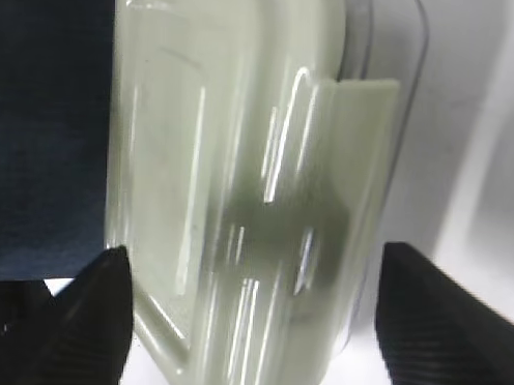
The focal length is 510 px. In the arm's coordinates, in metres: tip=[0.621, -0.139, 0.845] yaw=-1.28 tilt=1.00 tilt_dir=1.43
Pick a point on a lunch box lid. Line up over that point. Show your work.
Lunch box lid: at (236, 201)
Where the gripper would land: (274, 272)
Gap right in the picture ≈ -0.009 m
Gap up in the picture ≈ 0.017 m
Picture right, in the arm's axes = (cos(yaw), sin(yaw)) = (cos(-1.28), sin(-1.28)) = (0.287, -0.958)
Picture up, in the arm's axes = (-sin(yaw), cos(yaw)) = (0.958, 0.287)
Move = gap right * picture right + gap up * picture up = -0.009 * (0.287, -0.958) + 0.017 * (0.958, 0.287) = (0.014, 0.014) m
Goal = tip + move = (0.621, -0.139) + (0.014, 0.014) = (0.635, -0.125) m
Distance to move = sqrt(0.014^2 + 0.014^2) = 0.01980 m
Already lined up (within 0.02 m)? 0.01980 < 0.02, so yes
